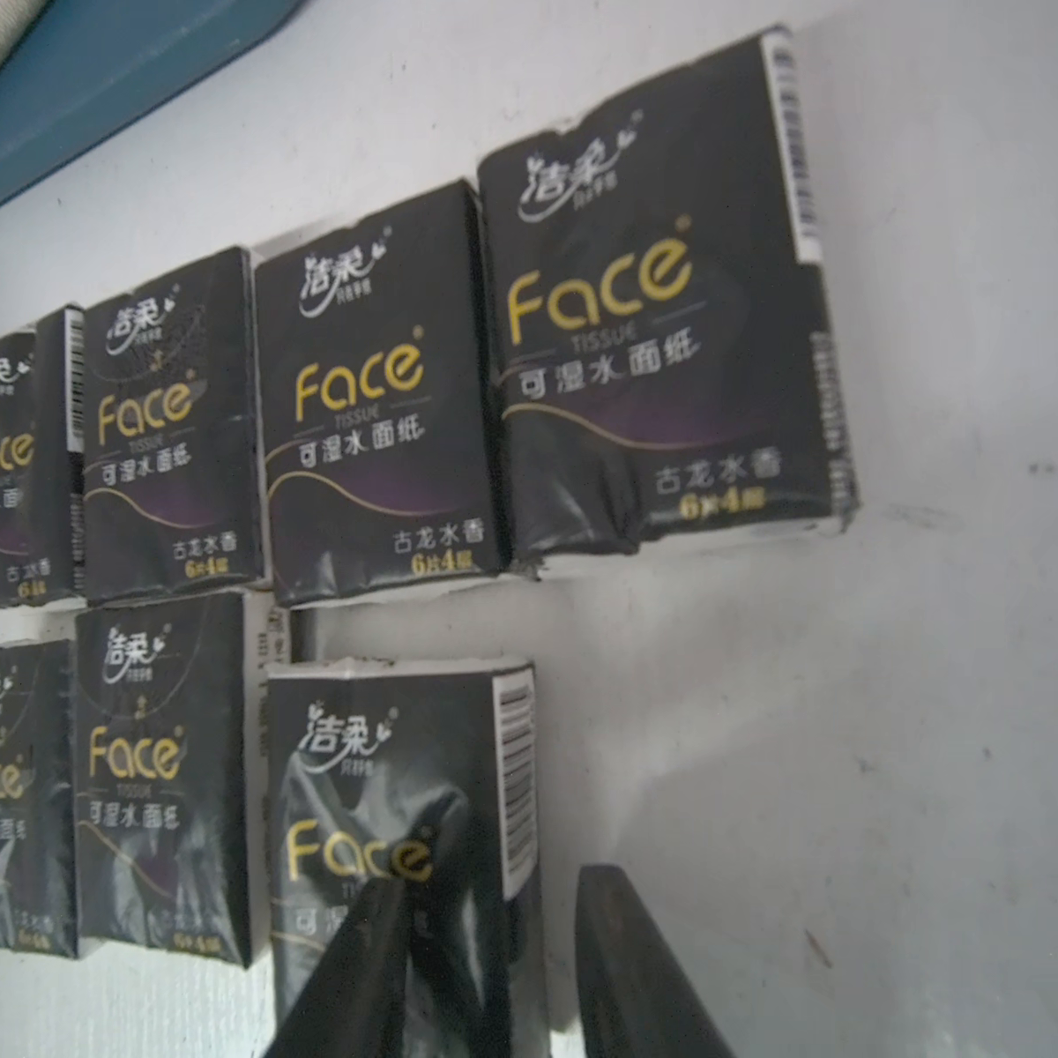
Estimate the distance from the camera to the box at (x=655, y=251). Around 8.1 cm
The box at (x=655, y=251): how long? Around 6.2 cm
